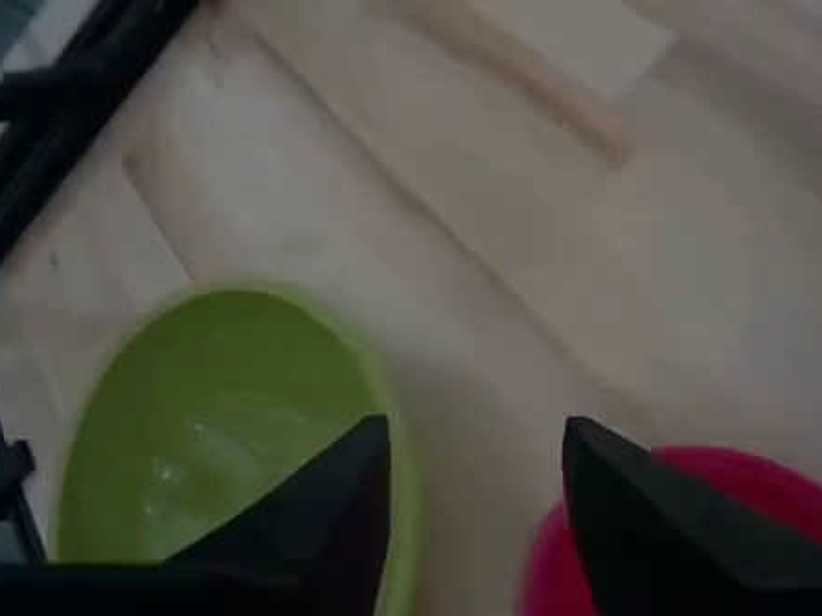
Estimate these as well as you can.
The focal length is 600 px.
Distance and direction, both horizontal and vertical, from the gripper's aim to the pink bowl located at column 789, row 499?
Answer:
99 mm right; 51 mm down
Say whether the arm needs to shift left or right to align with the green bowl located at column 225, row 433.
Answer:
Left
Along the approach direction, how far is the pink bowl located at column 789, row 499 past the fingertips?
Answer:
50 mm
Along the gripper's pointing direction, would the green bowl located at column 225, row 433 lie beyond a 70 mm advance?
Answer:
Yep
